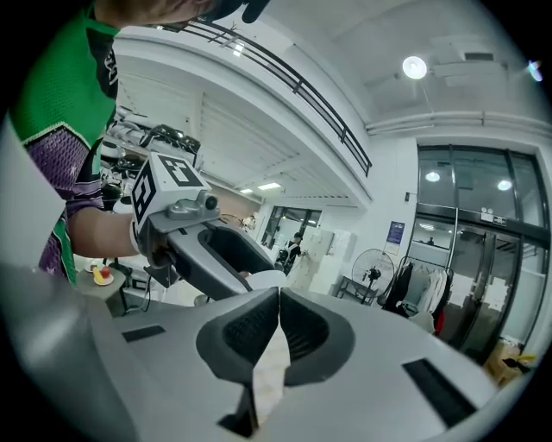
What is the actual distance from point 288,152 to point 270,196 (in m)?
3.203

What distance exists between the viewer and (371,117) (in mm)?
2651

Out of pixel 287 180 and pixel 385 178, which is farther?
pixel 287 180

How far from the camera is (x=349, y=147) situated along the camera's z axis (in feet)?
8.066

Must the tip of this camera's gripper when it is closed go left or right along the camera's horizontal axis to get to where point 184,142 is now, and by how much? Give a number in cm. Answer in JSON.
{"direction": "left", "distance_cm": 94.7}

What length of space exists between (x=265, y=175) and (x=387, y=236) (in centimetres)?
336.0

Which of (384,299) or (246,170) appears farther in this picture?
(246,170)

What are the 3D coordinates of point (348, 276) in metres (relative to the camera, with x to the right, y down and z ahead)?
(1.603, 1.208, 2.697)

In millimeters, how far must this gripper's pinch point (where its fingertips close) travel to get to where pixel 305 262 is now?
3467

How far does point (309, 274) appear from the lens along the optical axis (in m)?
3.145

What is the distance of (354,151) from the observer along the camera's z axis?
2.573 metres

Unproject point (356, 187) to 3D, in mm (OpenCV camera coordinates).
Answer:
(1558, -740, 2365)

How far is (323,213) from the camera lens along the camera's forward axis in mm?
3917

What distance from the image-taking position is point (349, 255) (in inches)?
109.45

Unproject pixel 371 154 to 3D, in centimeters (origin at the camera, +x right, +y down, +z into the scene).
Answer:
(265.4, -200.8, 305.8)

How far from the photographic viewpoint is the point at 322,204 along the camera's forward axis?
4003mm

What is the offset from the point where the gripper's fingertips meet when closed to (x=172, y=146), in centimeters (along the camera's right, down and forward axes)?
(-100.9, -79.2, 81.3)

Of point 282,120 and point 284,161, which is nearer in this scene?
point 282,120

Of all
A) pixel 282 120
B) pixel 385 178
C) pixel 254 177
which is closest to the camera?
pixel 282 120

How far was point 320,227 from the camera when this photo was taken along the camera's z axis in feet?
12.590

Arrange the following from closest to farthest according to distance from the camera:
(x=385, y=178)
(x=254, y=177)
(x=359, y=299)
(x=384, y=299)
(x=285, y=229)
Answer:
(x=384, y=299) → (x=359, y=299) → (x=385, y=178) → (x=254, y=177) → (x=285, y=229)

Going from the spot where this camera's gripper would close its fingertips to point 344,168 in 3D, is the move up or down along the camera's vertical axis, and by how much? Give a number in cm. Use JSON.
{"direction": "up", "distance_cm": 103.8}

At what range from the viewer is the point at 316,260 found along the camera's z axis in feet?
10.180

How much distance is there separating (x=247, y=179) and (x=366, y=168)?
156.84 inches

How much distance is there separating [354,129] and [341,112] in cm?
61.4

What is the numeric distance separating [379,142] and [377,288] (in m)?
3.886

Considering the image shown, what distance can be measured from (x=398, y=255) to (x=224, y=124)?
420.3cm
